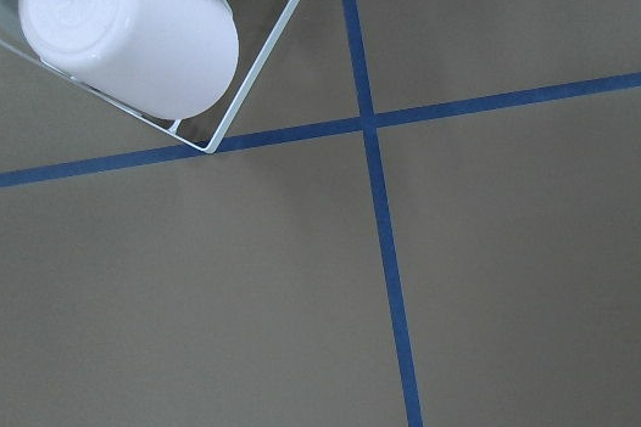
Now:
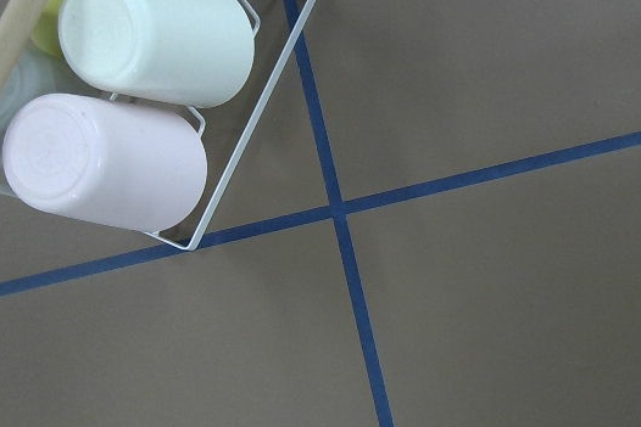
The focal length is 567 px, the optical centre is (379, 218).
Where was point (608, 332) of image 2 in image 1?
out of view
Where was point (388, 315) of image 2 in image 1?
[413, 237]
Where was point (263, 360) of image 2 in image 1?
[279, 275]
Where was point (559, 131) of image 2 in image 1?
[612, 57]
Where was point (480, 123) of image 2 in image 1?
[528, 41]
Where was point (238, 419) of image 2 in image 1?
[248, 333]
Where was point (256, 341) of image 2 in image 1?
[272, 254]
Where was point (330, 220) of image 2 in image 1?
[360, 133]
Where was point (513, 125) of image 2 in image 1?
[563, 46]
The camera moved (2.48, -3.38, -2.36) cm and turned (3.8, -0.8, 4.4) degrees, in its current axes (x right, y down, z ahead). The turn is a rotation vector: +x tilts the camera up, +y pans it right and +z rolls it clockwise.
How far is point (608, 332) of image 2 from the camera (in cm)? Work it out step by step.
Same point in image 1: out of view, so can't triangulate
Depth ≈ 40.6 cm
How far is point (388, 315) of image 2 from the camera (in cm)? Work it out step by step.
Same point in image 1: (413, 237)
Lens distortion: small
Without the rotation = (413, 237) rotated by (-3.8, 0.8, -4.4) degrees = (424, 272)
Parallax in y = 272 − 315 = -43 px
Pixels from centre = 272 − 218 = 54 px
Depth = (focal length × move down − pixels from centre × move ahead) / parallax = (567 × (-3.38) − 54 × (-2.36)) / (-43) = (-1916.46 − (-127.44)) / (-43) = -1789.02 / (-43) = 41.6 cm
